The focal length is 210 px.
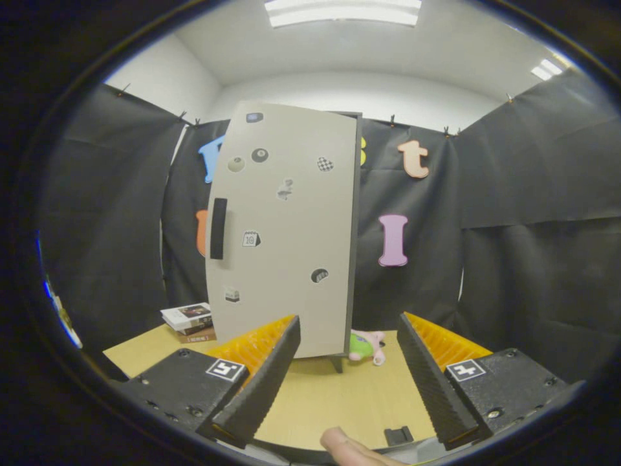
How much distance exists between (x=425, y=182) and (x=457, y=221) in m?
0.325

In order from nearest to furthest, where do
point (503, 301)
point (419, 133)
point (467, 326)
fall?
point (503, 301) → point (467, 326) → point (419, 133)

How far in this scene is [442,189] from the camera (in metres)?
1.051

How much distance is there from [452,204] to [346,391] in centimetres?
119.3

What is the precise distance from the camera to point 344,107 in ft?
3.801

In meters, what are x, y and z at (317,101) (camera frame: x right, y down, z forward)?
(-0.001, -1.024, 1.187)

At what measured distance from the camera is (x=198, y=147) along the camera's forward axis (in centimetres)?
111.9

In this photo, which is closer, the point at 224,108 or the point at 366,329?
the point at 366,329

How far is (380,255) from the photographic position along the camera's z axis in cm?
106.2

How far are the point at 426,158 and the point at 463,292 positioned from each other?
3.124ft

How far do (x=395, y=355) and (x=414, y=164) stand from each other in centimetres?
113.7

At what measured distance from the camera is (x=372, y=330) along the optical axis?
41.31 inches

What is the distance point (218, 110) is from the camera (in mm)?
1262

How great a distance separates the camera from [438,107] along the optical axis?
1070 millimetres

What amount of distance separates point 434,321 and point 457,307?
0.180 metres

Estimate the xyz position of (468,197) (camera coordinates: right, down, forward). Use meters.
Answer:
(0.874, -0.249, 0.942)

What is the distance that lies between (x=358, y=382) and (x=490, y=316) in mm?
776

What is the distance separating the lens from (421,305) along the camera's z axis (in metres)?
1.028

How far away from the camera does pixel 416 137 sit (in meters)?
1.073

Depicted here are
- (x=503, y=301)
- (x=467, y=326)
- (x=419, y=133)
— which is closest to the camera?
(x=503, y=301)

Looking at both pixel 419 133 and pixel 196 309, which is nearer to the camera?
pixel 196 309

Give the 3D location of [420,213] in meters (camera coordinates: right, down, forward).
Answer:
(0.595, -0.131, 1.048)

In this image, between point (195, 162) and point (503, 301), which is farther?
point (195, 162)
